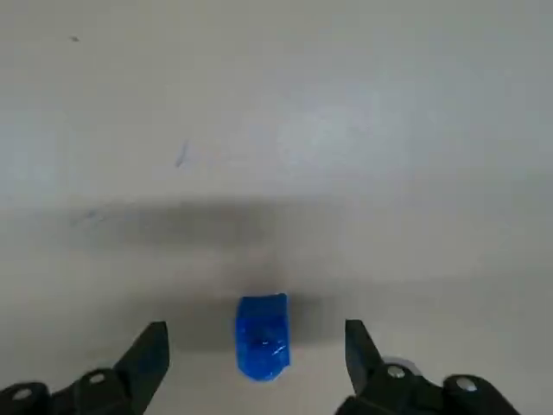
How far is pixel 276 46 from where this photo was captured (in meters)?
0.208

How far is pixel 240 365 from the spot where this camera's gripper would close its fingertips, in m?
0.042

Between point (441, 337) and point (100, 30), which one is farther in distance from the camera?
point (441, 337)

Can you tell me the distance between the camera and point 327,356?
22.8cm

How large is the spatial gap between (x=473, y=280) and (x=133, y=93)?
254 millimetres

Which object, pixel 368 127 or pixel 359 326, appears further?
pixel 368 127

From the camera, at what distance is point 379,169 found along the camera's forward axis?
0.707ft

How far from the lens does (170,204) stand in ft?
0.714

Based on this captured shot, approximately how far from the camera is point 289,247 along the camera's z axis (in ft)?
0.723

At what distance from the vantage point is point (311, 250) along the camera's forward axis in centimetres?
22.1

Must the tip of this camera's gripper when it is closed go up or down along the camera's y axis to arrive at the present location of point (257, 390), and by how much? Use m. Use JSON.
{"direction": "down", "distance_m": 0.071}

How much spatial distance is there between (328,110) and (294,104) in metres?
0.022

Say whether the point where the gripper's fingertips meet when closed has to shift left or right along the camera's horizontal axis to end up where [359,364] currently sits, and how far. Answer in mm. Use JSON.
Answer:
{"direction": "right", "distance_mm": 36}

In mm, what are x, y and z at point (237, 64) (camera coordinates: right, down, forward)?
(-25, -91, 209)

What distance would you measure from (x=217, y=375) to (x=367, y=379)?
156 millimetres

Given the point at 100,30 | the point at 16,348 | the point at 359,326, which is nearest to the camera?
the point at 359,326

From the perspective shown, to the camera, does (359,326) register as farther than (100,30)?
No

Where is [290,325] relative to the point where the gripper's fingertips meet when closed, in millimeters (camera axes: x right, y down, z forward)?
(17, 24, 71)

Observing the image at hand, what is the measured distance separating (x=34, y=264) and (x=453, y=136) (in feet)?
0.942

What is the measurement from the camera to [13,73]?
0.208 m

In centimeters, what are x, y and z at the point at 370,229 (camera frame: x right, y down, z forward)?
(6.1, 1.3, 22.0)

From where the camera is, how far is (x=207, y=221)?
0.717ft

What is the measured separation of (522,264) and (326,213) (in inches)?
5.38

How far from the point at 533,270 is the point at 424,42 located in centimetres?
16.6

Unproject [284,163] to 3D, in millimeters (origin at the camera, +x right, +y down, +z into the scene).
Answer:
(5, -29, 215)

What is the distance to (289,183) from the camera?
0.216 meters

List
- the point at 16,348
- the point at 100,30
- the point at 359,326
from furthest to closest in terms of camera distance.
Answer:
the point at 16,348, the point at 100,30, the point at 359,326
